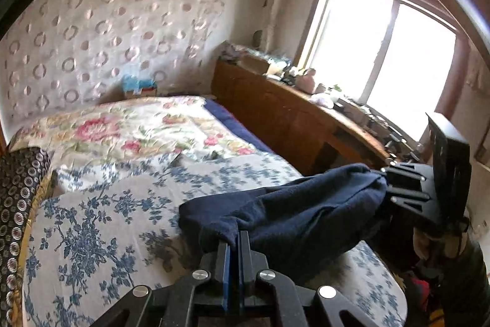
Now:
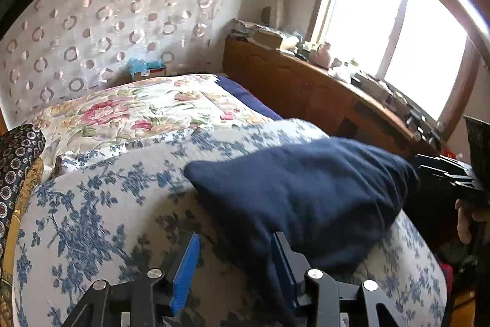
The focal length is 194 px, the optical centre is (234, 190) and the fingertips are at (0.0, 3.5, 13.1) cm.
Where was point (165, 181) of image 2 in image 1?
[148, 206]
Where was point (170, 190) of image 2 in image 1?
[151, 213]
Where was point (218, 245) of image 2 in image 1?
[183, 256]
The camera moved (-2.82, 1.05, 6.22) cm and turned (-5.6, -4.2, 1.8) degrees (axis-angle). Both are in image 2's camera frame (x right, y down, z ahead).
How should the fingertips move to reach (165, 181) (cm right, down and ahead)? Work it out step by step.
Same point in image 1: (148, 206)
Lens distortion: small
With the camera's turn undone = (148, 206) rotated by (5.6, 4.2, -1.8) degrees = (165, 189)
Disparity in y = 189 - 181 = 8 px, too small to triangulate
Depth by eye ≈ 19.9 cm
Right of the camera ≈ -7.4 cm
Down from the camera ≈ -1.0 cm
Offset = (right, down, depth) - fingertips = (-7.4, -1.0, 19.9) - (0.0, 3.5, 13.1) = (-7.4, -4.5, 6.8) cm
Between the fingers? no
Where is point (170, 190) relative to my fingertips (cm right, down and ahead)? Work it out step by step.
Same point in image 1: (151, 213)
Lens distortion: small
With the camera's turn undone = (151, 213) rotated by (5.6, 4.2, -1.8) degrees = (168, 196)
Disparity in y = 196 - 190 = 6 px, too small to triangulate
Depth by eye ≈ 19.3 cm
Right of the camera ≈ -6.6 cm
Down from the camera ≈ 0.0 cm
Offset = (right, down, depth) - fingertips = (-6.6, 0.0, 19.3) - (0.0, 3.5, 13.1) = (-6.6, -3.5, 6.2) cm
Between the fingers? no
